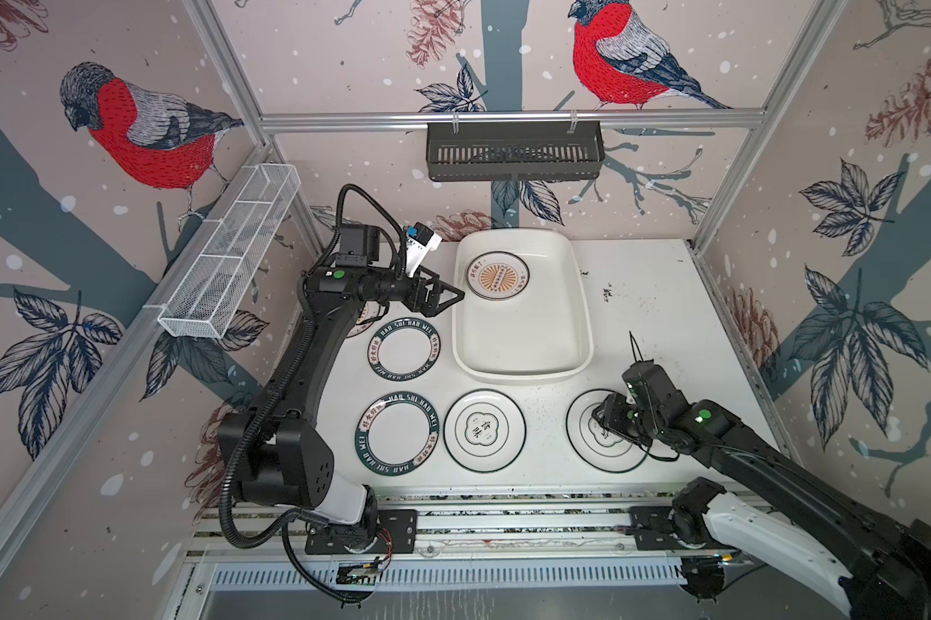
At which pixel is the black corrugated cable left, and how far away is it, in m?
(292, 358), 0.476 m
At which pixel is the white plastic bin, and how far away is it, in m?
(520, 302), 1.087 m
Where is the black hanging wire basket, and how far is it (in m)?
(457, 152), 0.956 m
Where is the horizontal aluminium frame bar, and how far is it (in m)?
(274, 122), 0.935 m
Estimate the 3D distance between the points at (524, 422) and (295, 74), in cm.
91.0
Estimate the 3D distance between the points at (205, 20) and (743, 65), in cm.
111.3
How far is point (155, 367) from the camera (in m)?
0.680
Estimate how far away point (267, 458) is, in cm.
45.2
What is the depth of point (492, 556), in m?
0.727
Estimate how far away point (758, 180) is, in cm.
101.3
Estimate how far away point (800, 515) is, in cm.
47.0
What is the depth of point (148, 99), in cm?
67.6
